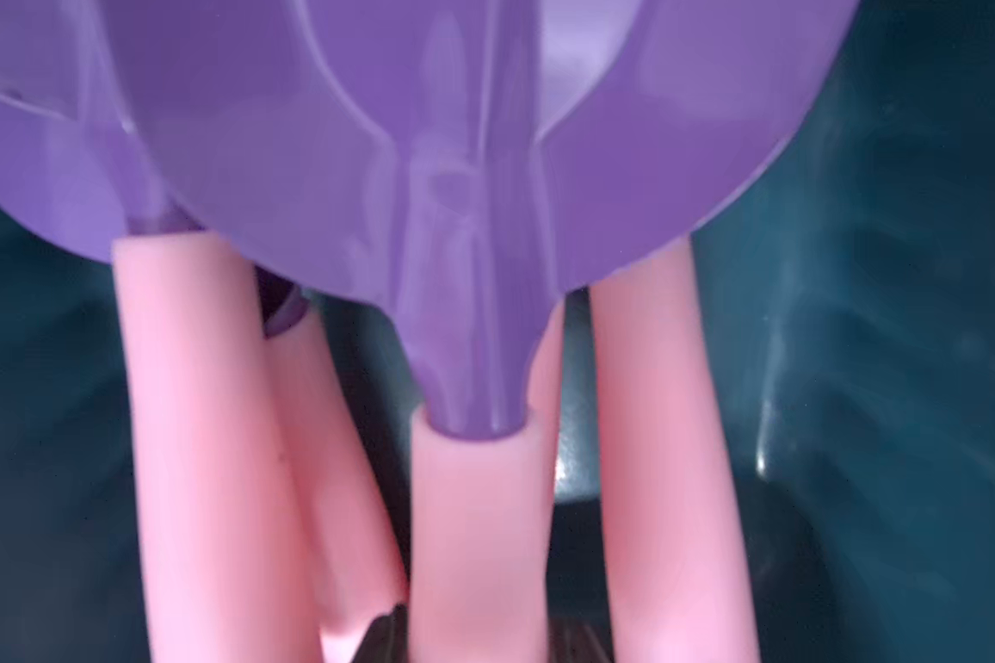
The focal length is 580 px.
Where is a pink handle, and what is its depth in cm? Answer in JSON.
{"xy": [679, 584], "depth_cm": 9.3}
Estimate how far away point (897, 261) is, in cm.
9.6
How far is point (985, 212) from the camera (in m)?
0.079
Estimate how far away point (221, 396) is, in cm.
7.8
